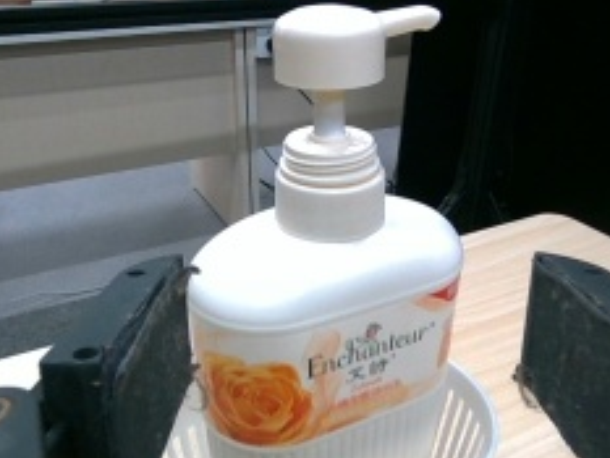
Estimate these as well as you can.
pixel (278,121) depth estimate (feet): 6
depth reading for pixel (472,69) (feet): 5
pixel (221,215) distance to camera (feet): 7
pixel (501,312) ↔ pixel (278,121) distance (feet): 4
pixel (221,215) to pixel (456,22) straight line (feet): 3
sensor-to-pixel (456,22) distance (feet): 4
